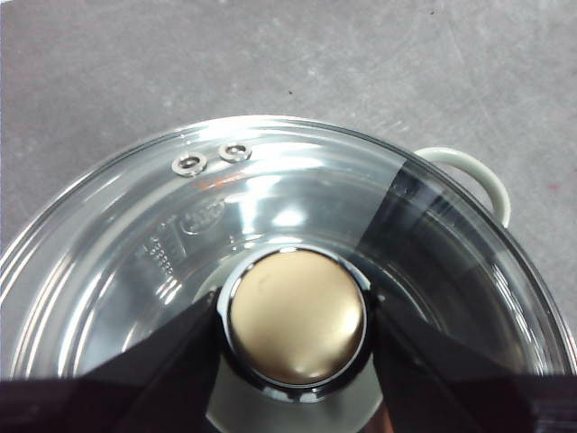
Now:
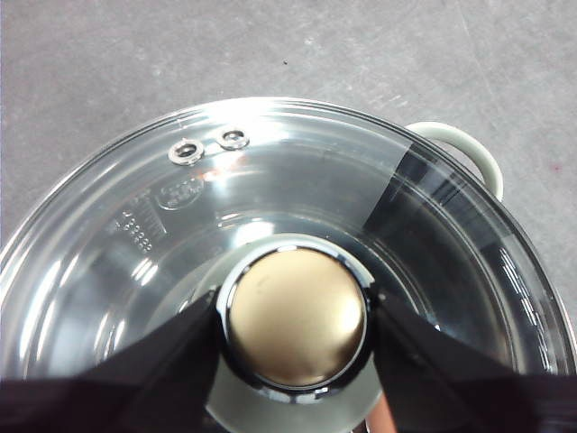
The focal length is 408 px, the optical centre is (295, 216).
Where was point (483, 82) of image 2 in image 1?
[480, 107]
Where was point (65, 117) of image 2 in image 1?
[79, 148]
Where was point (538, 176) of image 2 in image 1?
[538, 195]
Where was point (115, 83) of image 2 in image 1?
[128, 115]
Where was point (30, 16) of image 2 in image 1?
[42, 51]
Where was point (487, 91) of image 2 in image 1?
[484, 115]
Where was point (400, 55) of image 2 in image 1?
[399, 83]
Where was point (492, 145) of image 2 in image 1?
[492, 167]
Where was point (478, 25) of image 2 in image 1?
[471, 53]
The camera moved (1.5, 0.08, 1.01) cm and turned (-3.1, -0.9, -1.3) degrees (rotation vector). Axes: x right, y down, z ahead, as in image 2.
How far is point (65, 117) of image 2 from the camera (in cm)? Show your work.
Same point in image 1: (79, 148)
Lens distortion: small
Corrected for the turn = (79, 148) rotated by (3.1, 0.9, 1.3) degrees = (87, 121)
Disparity in x = 87 − 65 = 22 px
Pixels from centre = 87 − 295 = -208 px
Depth = (focal length × move right − pixels from centre × move ahead) ÷ disparity = (408 × 1.5 − (-208) × 1.01) ÷ 22 = (612 − (-210.08)) ÷ 22 = 822.08 ÷ 22 = 37.4 cm
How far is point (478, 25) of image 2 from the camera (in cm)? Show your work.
Same point in image 1: (471, 53)
Lens distortion: small
Corrected for the turn = (471, 53) rotated by (3.1, 0.9, 1.3) degrees = (487, 30)
Disparity in x = 487 − 478 = 9 px, too small to triangulate
Depth by eye ≈ 46.6 cm
